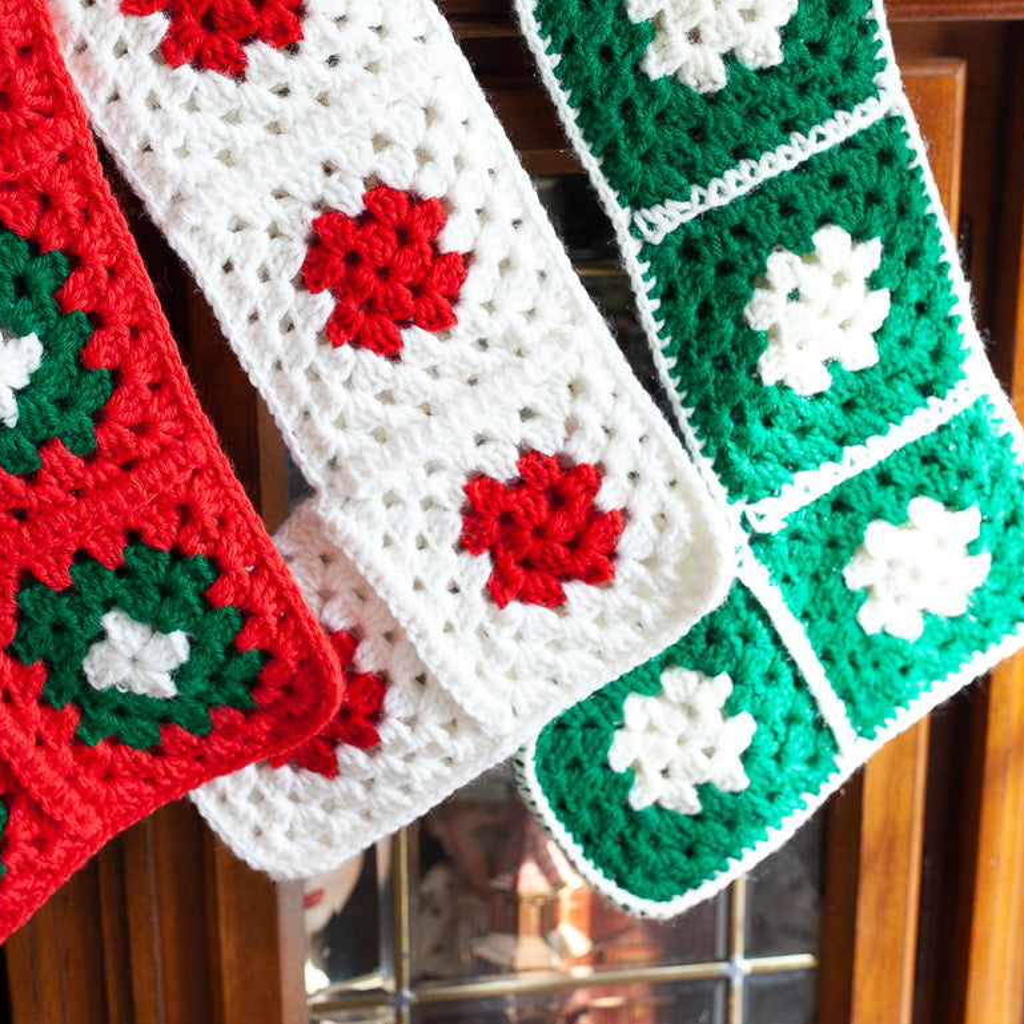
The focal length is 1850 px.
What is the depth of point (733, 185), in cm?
79.0
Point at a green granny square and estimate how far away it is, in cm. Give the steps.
Location: (795, 318)
Edge pixels: (714, 469), (910, 145)
Size in pixels = sqrt((910 - 714)^2 + (469 - 145)^2) = 379 px
Real size: about 16.6 cm
Distance from the camera = focal length * real size / size in pixels = 1850 * 16.6 / 379 = 81.0 cm
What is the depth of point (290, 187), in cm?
76.3
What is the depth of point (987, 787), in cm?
90.3
